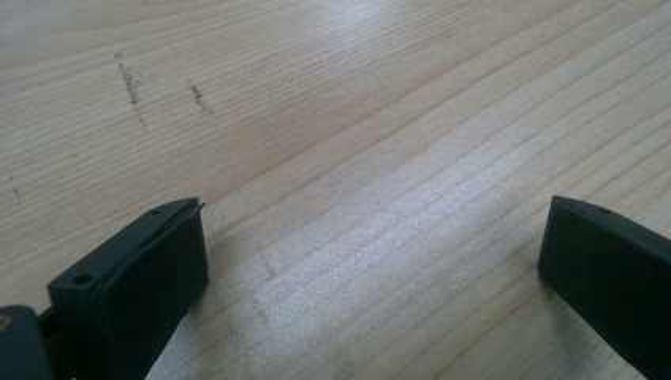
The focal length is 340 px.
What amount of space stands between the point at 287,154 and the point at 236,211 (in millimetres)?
25

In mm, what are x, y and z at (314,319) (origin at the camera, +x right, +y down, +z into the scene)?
(-6, 34, 91)

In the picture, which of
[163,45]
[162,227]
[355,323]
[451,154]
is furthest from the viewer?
[163,45]

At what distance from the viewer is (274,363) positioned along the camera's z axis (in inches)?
3.42

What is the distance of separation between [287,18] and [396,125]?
0.227 feet

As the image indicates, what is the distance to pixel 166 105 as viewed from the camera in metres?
0.123

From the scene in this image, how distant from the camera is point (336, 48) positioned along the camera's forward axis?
135 millimetres

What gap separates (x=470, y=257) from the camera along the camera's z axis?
99 mm

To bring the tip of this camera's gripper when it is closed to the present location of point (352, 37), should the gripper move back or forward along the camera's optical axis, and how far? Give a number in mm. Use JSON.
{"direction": "forward", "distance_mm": 24}

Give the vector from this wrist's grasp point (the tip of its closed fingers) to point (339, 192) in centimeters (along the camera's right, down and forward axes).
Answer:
(-0.9, -0.7, -0.6)

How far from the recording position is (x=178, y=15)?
0.144 meters

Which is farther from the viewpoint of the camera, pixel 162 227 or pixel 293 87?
pixel 293 87

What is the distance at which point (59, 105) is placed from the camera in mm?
124

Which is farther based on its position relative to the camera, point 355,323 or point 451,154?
point 451,154

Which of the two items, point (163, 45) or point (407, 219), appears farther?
point (163, 45)

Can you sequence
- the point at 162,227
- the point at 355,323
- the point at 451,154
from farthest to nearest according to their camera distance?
the point at 451,154 > the point at 355,323 > the point at 162,227

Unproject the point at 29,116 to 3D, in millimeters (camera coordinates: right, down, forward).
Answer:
(-109, -26, 121)

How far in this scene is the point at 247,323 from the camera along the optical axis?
9.1 centimetres

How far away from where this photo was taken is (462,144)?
0.115 m

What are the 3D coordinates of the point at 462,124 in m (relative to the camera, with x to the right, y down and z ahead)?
(0.044, -0.023, 0.119)

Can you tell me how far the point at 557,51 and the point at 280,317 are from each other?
141 mm

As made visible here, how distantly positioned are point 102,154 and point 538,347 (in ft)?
0.471

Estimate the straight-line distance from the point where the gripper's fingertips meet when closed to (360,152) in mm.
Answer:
20

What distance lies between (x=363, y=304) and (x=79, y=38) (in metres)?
0.152

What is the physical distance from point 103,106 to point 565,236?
0.149 m

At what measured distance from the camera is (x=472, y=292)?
9.4 centimetres

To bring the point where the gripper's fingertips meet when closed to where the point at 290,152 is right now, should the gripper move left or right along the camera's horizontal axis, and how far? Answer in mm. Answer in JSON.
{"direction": "left", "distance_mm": 25}
